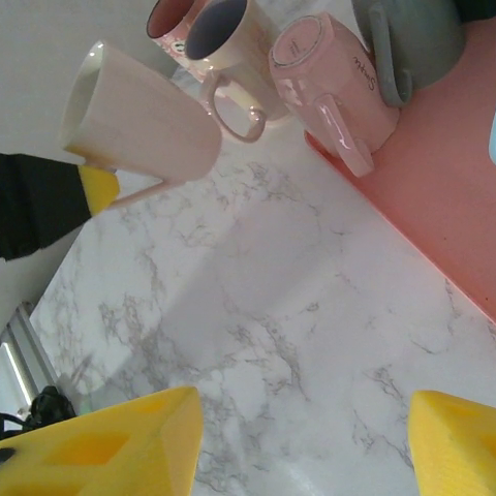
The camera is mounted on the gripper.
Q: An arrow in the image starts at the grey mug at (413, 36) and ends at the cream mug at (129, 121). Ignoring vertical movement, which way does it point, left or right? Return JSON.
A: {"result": "left"}
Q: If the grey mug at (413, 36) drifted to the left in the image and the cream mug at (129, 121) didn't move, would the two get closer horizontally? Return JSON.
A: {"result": "yes"}
